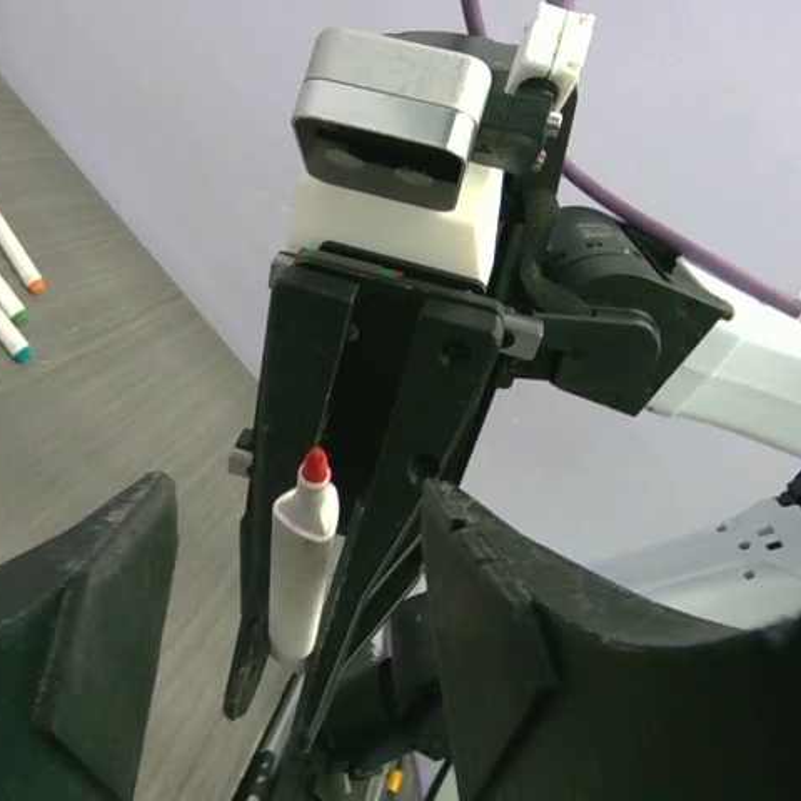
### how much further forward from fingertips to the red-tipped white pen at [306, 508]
0.5 cm

